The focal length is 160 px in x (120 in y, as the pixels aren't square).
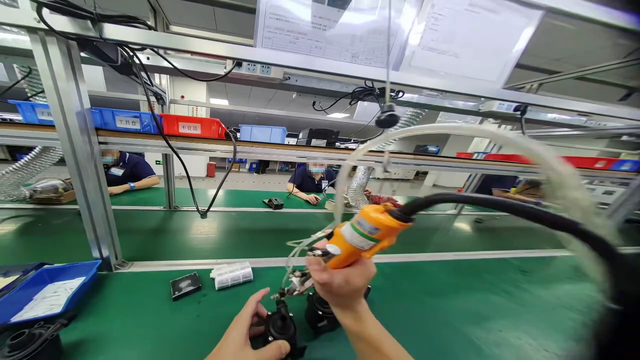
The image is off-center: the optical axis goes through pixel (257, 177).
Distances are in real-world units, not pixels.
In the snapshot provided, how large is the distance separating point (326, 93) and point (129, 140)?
62.5 centimetres

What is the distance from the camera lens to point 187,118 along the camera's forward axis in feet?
1.217

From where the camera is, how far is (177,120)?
1.198 feet

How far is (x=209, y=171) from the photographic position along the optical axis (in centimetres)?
425.6

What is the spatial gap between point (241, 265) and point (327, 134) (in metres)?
0.685

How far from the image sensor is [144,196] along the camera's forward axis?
4.131 feet

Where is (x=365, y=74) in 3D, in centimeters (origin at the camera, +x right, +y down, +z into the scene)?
(23.2, -29.4, 33.5)

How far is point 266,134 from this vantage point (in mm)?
434

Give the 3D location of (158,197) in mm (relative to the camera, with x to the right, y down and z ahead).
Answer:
(-863, 230, 1339)

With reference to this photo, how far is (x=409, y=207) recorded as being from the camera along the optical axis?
0.477 feet

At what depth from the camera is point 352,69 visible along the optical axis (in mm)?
328

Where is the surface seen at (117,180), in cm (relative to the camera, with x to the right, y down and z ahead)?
(-112.8, 3.4, 124.1)

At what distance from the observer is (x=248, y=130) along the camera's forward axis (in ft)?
1.453

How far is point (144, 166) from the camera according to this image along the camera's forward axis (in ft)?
4.266
